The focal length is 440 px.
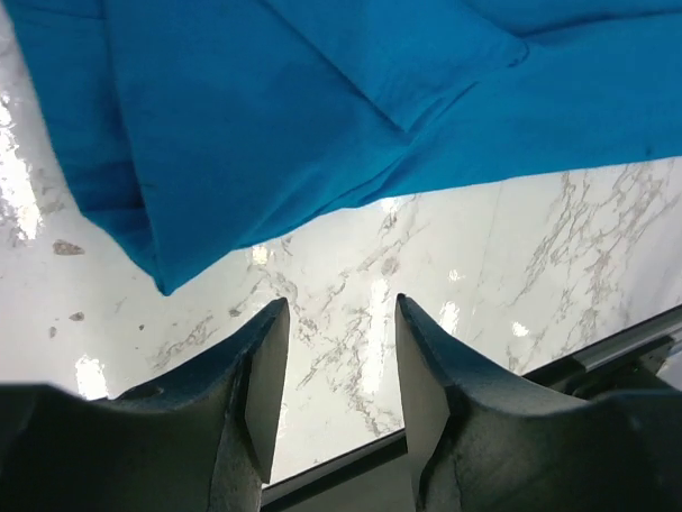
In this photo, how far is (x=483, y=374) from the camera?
0.280 feet

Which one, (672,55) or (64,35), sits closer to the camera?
(64,35)

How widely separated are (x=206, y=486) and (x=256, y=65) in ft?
0.497

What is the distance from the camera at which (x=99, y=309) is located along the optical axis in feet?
0.637

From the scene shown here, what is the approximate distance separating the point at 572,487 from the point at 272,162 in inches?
6.54

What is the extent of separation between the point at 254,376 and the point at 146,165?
0.109 metres

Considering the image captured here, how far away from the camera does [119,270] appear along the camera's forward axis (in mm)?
190

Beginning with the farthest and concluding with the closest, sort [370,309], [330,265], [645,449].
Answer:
[370,309]
[330,265]
[645,449]

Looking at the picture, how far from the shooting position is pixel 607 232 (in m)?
0.367

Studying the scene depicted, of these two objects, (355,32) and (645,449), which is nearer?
(645,449)

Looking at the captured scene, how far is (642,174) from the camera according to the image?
13.70 inches

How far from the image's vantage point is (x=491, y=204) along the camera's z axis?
0.923ft

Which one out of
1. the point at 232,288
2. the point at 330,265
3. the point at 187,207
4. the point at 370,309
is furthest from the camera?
the point at 370,309

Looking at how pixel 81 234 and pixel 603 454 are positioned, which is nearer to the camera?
pixel 603 454

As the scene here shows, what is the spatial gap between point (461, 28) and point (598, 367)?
43.7 cm

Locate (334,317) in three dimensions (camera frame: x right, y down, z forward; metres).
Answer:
(-0.004, 0.037, 0.265)

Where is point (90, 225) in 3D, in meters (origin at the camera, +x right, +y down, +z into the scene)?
(-0.100, -0.012, 0.176)

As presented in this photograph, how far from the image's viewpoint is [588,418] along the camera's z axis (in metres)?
0.038

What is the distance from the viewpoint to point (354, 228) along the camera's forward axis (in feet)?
0.784

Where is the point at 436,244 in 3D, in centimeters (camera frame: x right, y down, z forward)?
(6.0, -0.7, 27.5)

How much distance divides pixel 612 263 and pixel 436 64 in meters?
0.297

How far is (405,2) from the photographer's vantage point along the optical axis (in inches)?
7.34

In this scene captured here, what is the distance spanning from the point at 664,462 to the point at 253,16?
17.6cm
